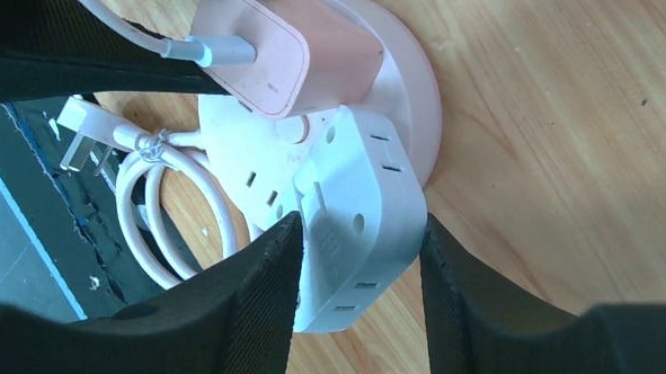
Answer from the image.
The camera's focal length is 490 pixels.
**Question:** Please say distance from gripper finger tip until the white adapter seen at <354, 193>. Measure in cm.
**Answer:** roughly 1.5 cm

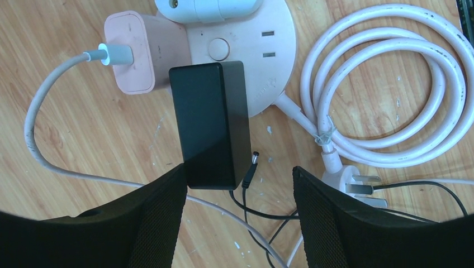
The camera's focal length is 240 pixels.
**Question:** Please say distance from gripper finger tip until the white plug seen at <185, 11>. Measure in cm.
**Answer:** roughly 9.8 cm

